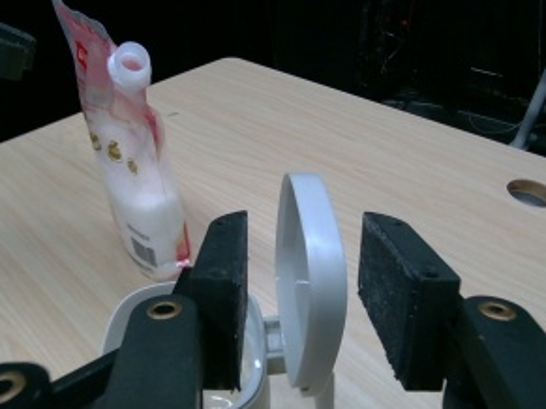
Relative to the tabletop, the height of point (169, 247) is 5.8 centimetres.
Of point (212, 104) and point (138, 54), point (138, 54) is higher.
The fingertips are 18.8 centimetres off the tabletop.
